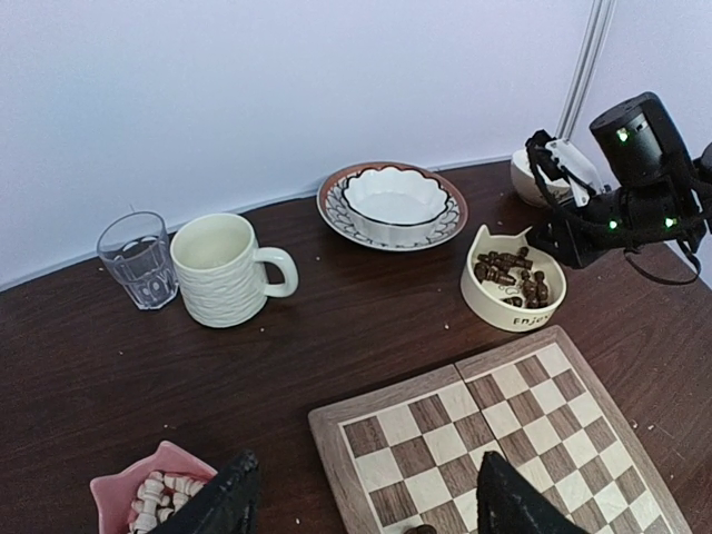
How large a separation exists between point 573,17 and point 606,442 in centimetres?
74.9

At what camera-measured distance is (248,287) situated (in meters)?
0.371

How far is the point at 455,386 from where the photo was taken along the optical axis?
32.6 centimetres

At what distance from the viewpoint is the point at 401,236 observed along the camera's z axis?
0.442 meters

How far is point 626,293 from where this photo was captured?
45.7 cm

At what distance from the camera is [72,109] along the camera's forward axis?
33.4 centimetres

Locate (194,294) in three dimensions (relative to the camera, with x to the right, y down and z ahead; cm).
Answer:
(-17.2, 1.6, 34.9)

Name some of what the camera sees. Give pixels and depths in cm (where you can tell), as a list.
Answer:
- cream mug (228, 270): 33.9 cm
- glass (139, 259)
- white bowl (392, 201): 52.7 cm

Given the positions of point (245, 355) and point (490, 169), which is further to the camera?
point (490, 169)

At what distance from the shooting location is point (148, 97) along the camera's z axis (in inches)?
14.89

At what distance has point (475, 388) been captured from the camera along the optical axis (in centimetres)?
32.5

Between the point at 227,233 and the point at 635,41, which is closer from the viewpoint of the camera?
the point at 227,233

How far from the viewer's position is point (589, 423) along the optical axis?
0.299 metres

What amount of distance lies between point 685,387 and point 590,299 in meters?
0.184

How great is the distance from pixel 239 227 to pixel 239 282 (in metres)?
0.064

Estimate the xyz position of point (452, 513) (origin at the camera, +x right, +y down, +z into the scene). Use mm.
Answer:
(67, 182, 247)

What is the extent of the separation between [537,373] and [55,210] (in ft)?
2.103

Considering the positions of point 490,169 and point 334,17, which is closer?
point 334,17
